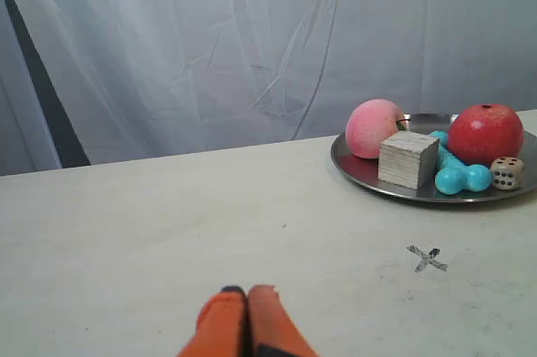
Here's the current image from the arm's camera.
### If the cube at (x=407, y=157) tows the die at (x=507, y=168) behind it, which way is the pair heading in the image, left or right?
left

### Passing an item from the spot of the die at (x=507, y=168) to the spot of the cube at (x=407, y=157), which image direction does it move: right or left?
left

